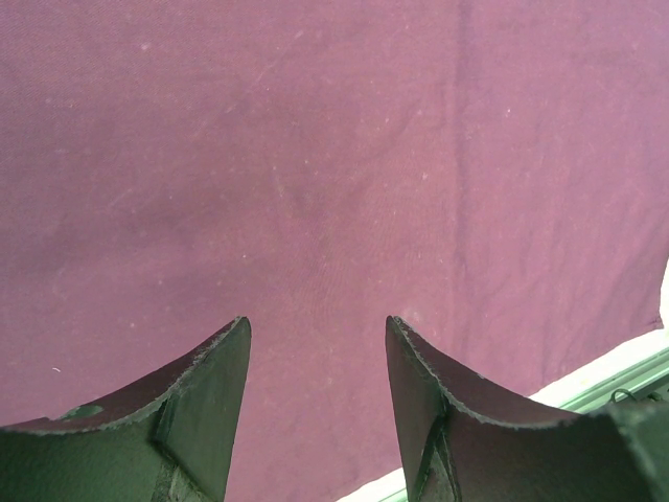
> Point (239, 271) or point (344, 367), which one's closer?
Point (239, 271)
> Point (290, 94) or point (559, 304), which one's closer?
Point (290, 94)
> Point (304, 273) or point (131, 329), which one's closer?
Point (131, 329)
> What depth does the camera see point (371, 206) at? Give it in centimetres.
25.3 cm
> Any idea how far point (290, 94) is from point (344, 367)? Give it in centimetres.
18.0 cm
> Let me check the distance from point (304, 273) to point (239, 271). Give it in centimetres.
3.9 cm
